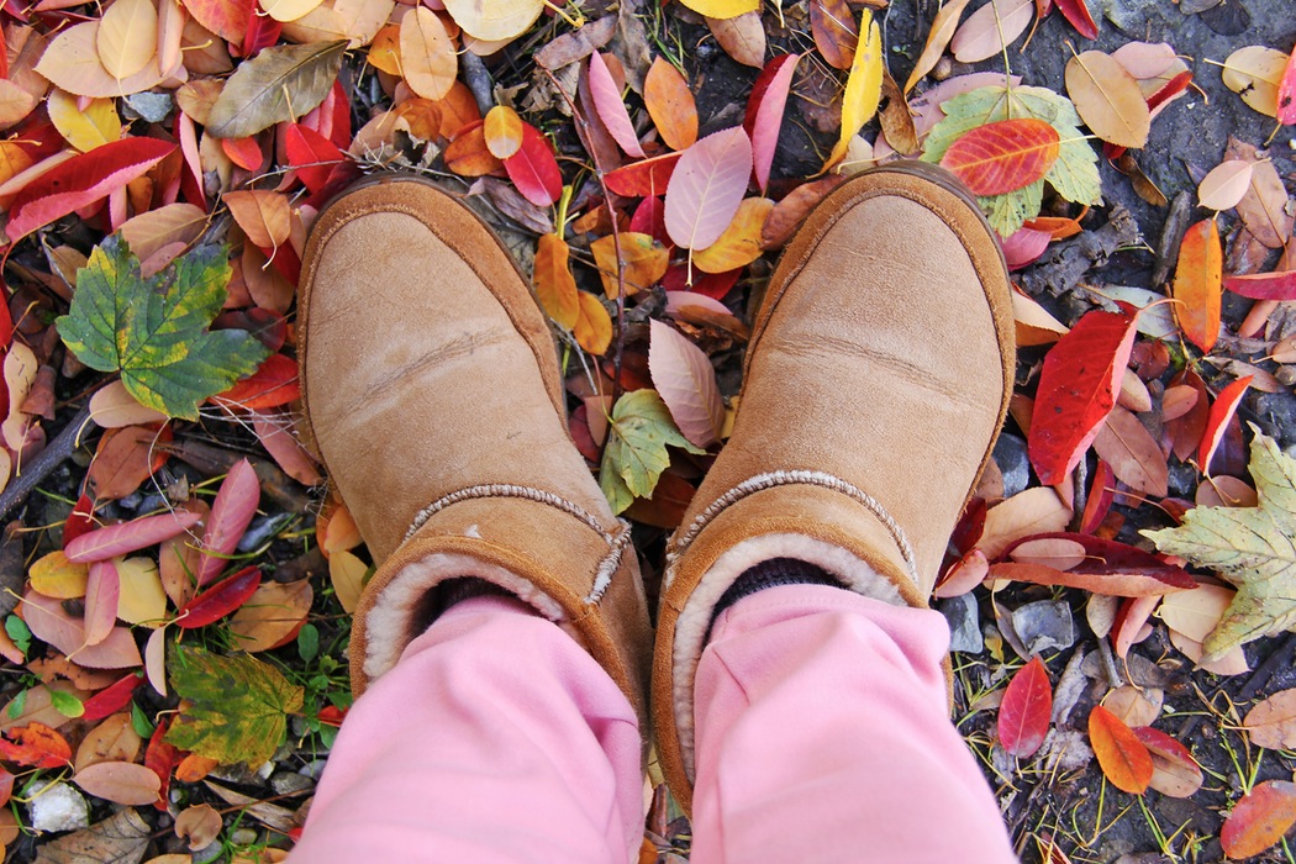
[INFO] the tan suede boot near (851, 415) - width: 104 mm
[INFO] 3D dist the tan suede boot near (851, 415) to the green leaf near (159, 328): 280 mm
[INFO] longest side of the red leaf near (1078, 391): 77 mm
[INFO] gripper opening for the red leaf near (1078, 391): 34 mm
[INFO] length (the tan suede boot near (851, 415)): 264 mm
